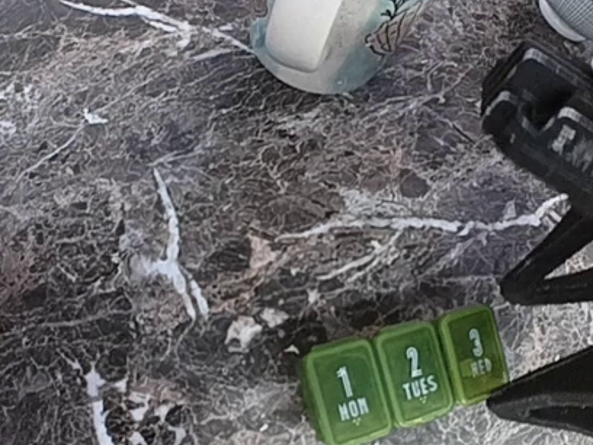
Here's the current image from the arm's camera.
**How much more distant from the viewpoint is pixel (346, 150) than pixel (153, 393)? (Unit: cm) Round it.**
5 centimetres

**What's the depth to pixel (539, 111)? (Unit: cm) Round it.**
11 centimetres

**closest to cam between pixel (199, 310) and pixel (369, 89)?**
pixel (199, 310)

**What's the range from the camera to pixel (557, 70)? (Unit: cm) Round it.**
10 centimetres

